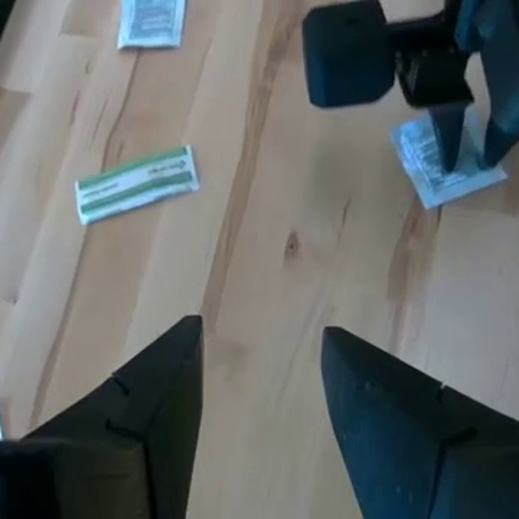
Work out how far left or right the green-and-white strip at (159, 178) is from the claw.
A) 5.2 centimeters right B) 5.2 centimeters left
B)
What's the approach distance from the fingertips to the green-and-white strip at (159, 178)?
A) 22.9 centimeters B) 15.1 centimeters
A)
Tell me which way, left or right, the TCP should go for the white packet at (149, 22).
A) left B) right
A)
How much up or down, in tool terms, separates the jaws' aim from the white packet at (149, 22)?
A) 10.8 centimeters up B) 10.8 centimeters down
A)
